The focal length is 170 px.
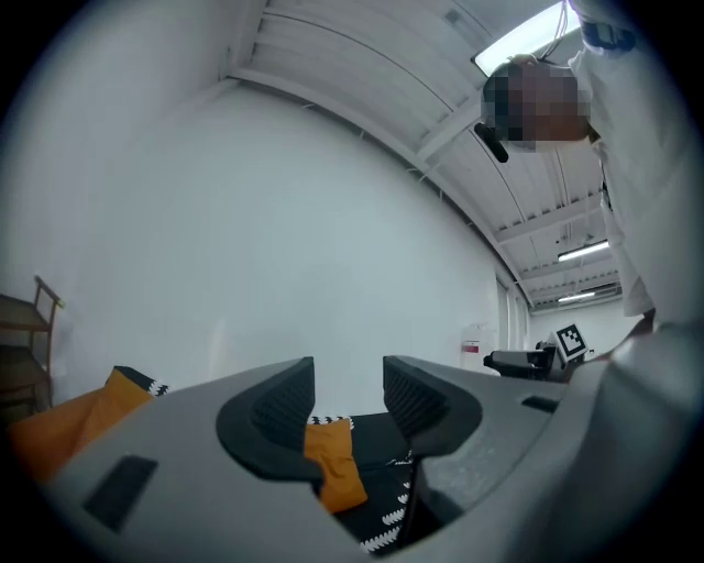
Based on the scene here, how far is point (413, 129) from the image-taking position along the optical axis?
1.252 meters

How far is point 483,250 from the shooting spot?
2210 mm

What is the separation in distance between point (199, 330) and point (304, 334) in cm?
45.6

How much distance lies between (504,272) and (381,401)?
146.82 inches

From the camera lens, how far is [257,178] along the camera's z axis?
2.589 ft

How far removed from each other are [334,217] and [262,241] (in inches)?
17.74

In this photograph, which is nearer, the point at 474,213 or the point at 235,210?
the point at 235,210

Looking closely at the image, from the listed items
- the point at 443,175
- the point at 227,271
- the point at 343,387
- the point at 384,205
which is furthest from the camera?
the point at 443,175

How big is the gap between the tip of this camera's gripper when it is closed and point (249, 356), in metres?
0.711

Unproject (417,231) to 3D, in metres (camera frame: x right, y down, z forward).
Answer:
(0.597, -0.410, 1.357)

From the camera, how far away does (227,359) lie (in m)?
0.558

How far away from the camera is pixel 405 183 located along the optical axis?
1.479 m

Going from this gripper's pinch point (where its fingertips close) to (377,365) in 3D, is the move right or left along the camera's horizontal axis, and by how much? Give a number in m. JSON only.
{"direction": "right", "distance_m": 0.157}

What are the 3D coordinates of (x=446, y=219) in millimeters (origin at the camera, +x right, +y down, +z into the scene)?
(1132, -690, 1717)

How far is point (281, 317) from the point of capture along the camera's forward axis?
0.707 metres

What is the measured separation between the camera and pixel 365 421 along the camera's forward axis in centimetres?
72.2

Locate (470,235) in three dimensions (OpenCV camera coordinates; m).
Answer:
(1.719, -0.605, 2.012)

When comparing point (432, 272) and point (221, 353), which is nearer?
point (221, 353)

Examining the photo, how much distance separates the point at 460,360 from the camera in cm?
127.4

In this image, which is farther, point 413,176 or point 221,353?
point 413,176

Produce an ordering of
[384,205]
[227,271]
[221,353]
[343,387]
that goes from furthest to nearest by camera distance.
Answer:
[384,205] → [343,387] → [227,271] → [221,353]

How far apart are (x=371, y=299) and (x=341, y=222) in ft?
1.639

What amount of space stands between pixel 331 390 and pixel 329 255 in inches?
27.61

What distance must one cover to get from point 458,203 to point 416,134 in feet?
3.138

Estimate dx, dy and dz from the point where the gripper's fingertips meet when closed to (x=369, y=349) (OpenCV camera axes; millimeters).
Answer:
(104, 340, 765)

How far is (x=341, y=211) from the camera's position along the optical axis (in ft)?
3.308

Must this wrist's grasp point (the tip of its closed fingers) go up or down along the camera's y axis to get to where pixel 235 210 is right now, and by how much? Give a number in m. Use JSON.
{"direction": "up", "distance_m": 0.392}
